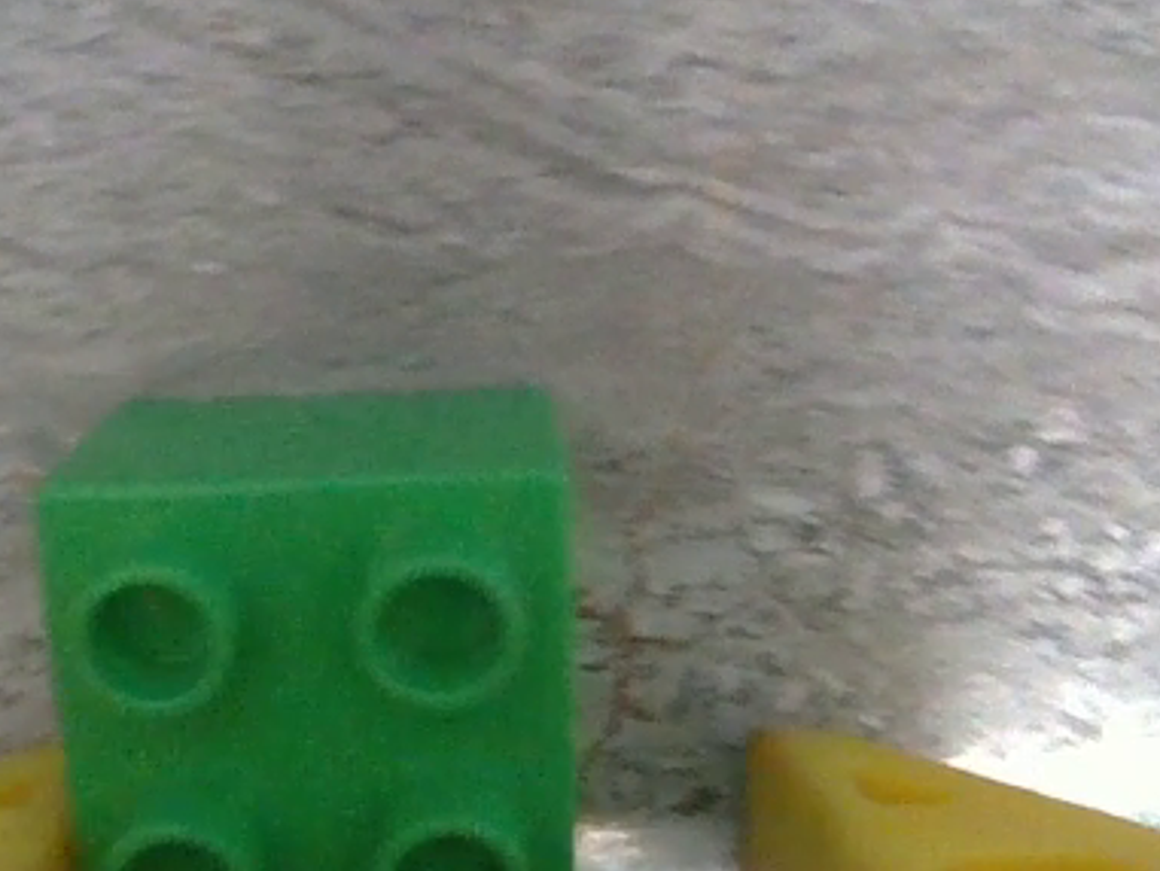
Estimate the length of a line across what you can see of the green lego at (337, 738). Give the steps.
True size ≈ 3.0 cm
Opposite edges: (68, 746), (570, 732)
Size in the image = √((570 - 68)² + (746 - 732)²) = 502 px
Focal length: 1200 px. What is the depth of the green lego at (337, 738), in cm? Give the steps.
Distance = focal length · true size / size in the image = 1200 · 3.0 / 502 = 7.2 cm
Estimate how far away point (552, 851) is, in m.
0.072
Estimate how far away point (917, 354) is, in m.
0.085
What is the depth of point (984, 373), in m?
0.085
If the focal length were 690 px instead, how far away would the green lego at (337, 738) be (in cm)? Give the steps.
Distance = focal length · true size / size in the image = 690 · 3.0 / 502 = 4.1 cm
